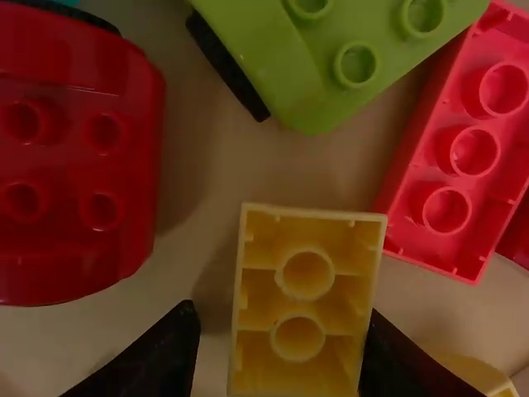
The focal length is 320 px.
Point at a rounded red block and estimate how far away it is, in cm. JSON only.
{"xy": [75, 240], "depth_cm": 6.7}
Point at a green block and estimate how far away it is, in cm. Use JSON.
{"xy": [289, 83], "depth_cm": 6.2}
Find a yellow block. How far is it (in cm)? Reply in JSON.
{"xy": [302, 268], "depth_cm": 8.1}
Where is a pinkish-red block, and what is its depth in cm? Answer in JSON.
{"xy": [455, 208], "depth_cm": 8.7}
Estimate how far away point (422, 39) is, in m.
0.066
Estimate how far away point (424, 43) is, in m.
0.068
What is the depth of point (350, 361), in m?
0.081
